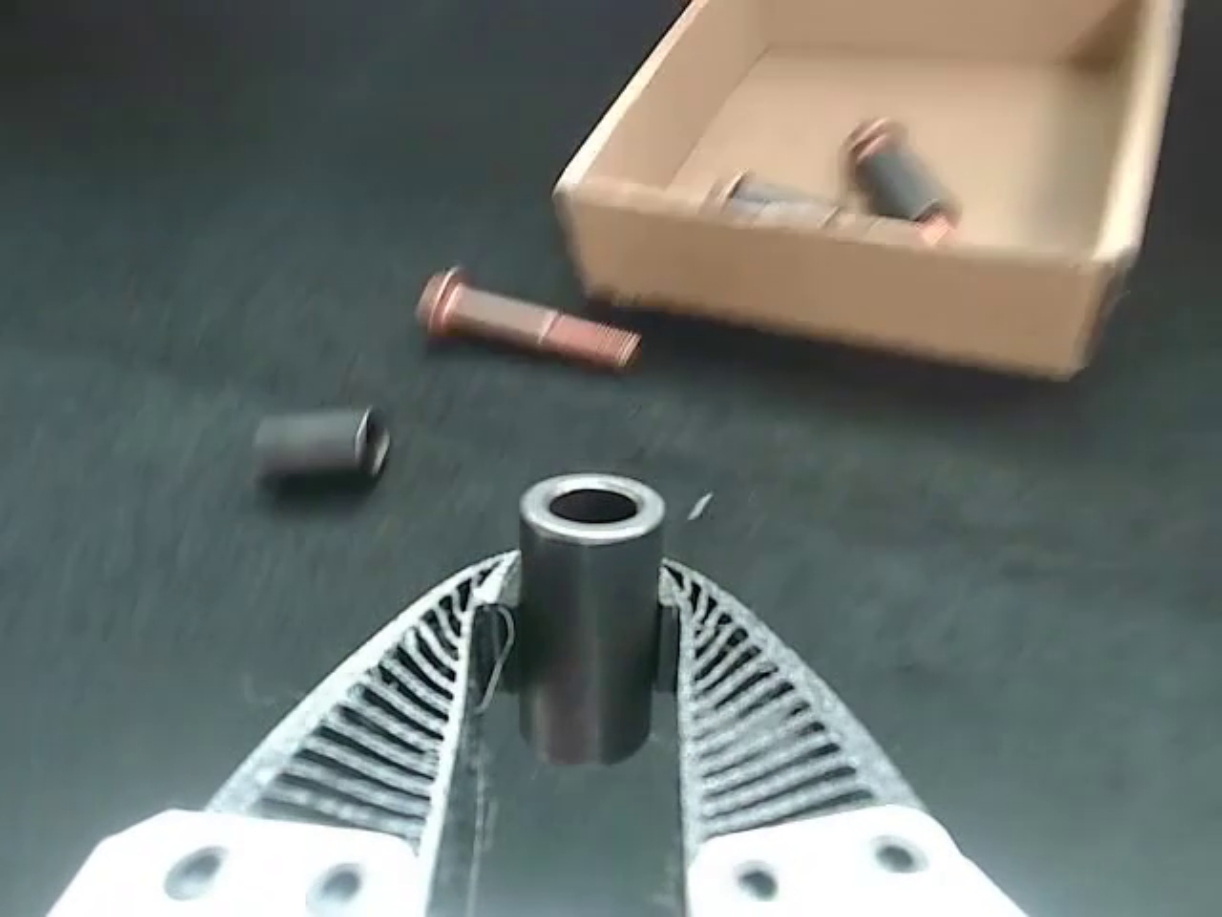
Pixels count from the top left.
(1) How far is the sleeve from me, looking through this camera, in cm? No need to be exact.
Solution: 12 centimetres
(2) Quick one: is the sleeve under 3 centimetres wide?
Solution: yes
(3) Need the sleeve's length. (Unit: cm) No need to be exact.
Solution: 4 centimetres
